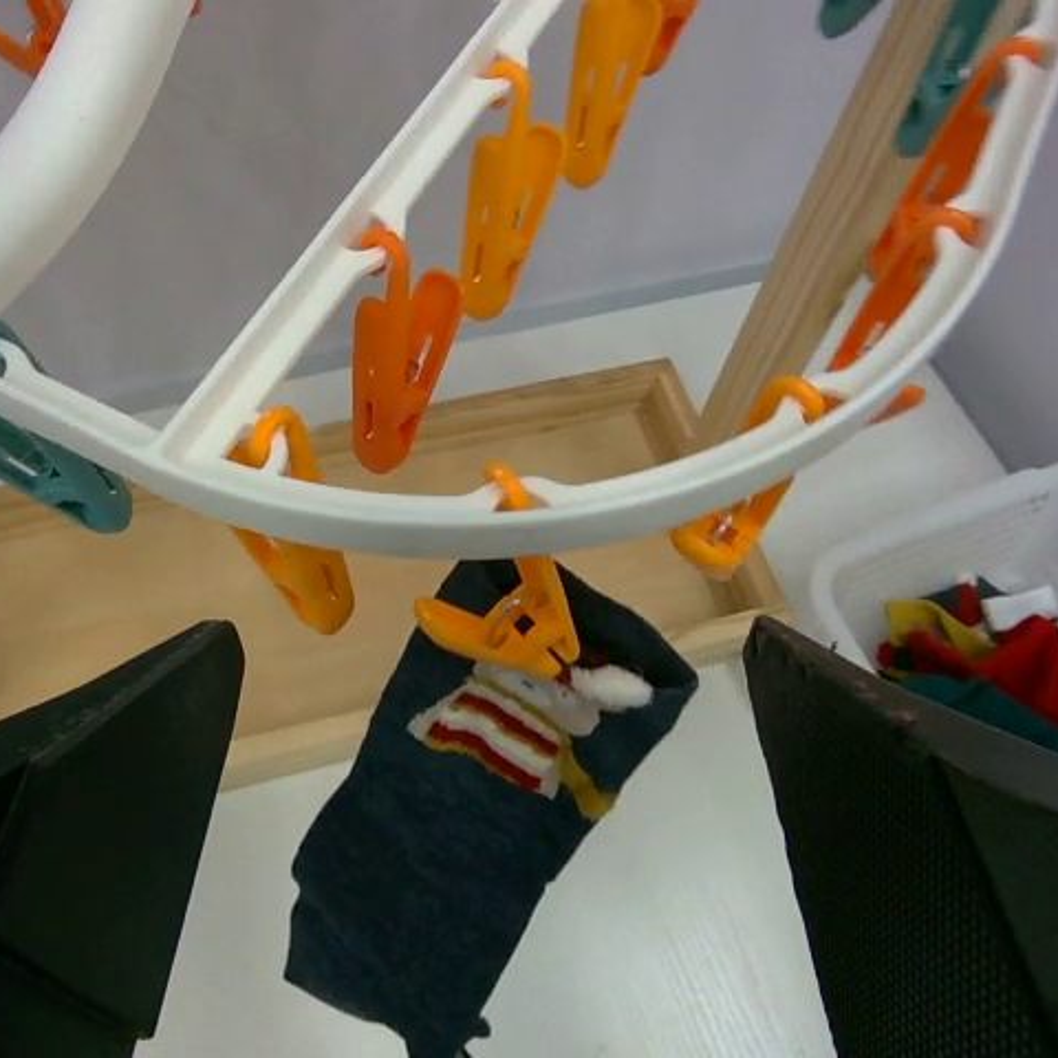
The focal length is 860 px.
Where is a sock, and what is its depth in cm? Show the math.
Pixel: (483, 772)
Edge pixels: (367, 739), (566, 861)
Span in the image = √((566 − 367)² + (861 − 739)²) = 233 px
Actual span ≈ 7.3 cm
Depth = focal length × actual span / span in the image = 860 × 7.3 / 233 = 26.9 cm
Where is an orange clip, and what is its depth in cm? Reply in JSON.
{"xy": [543, 644], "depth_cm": 23.0}
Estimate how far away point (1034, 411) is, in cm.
72.7
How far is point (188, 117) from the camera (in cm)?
53.3
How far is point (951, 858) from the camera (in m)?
0.080
